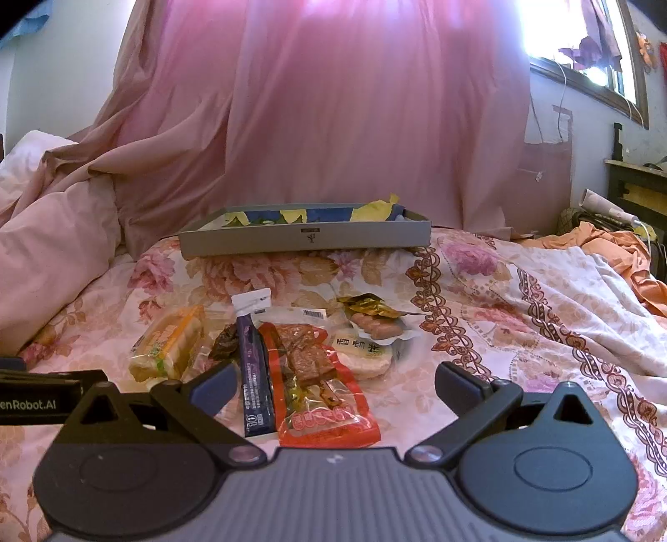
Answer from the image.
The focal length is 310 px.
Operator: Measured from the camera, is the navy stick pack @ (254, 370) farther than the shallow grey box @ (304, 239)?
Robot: No.
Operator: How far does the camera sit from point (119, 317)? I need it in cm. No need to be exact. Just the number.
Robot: 37
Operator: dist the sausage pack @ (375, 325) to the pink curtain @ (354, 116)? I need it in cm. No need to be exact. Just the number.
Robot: 50
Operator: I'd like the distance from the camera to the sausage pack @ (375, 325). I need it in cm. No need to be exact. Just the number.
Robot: 34
